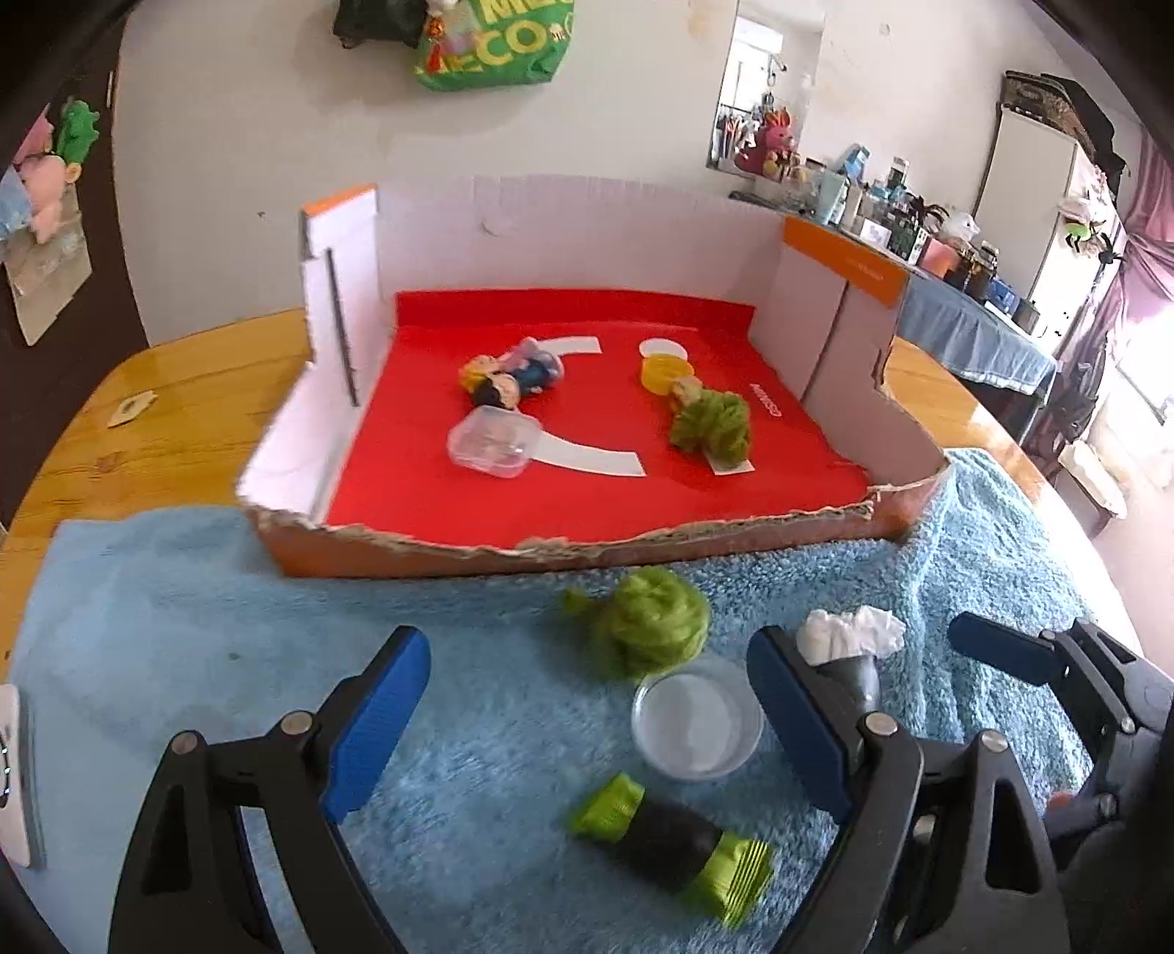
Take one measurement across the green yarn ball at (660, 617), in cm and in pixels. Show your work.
Real size ≈ 3.5 cm
Endpoints: (590, 639), (708, 603)
Size in the image = √((708 − 590)² + (639 − 603)²) = 123 px
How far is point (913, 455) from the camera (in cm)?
17.4
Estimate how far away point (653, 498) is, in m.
0.185
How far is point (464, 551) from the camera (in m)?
0.113
